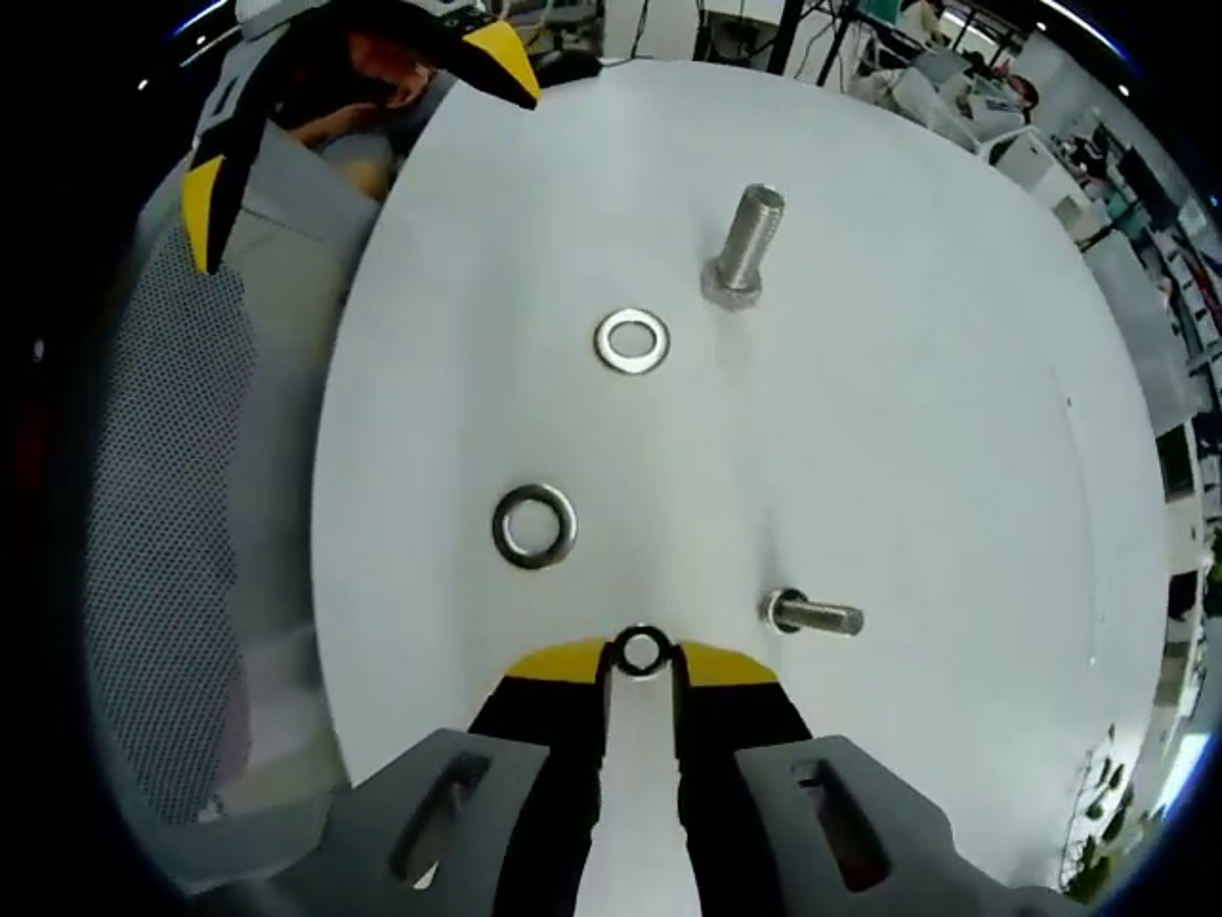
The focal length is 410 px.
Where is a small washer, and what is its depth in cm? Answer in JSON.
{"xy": [631, 316], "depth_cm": 18.9}
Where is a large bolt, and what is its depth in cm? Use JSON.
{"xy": [732, 281], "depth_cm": 18.1}
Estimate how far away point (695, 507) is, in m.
0.168
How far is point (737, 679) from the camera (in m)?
0.081
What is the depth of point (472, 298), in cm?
19.2
